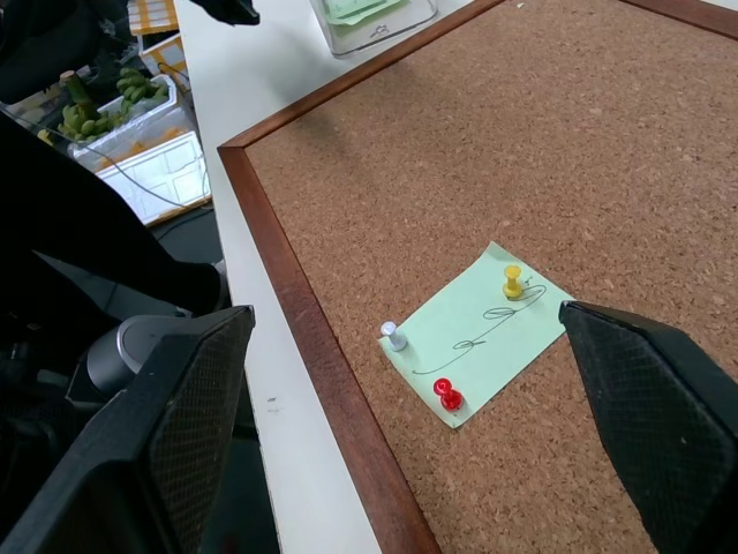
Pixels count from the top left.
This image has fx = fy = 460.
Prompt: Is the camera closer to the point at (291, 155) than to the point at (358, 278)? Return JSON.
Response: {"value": false}

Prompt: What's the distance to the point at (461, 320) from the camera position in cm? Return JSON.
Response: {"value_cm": 19.4}

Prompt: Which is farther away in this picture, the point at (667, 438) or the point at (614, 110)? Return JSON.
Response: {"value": "point at (614, 110)"}

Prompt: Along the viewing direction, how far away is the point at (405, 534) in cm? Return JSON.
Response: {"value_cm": 15.3}

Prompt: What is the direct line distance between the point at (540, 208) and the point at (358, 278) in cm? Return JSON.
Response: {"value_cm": 9.3}

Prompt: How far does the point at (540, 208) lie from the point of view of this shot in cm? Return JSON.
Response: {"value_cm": 21.4}

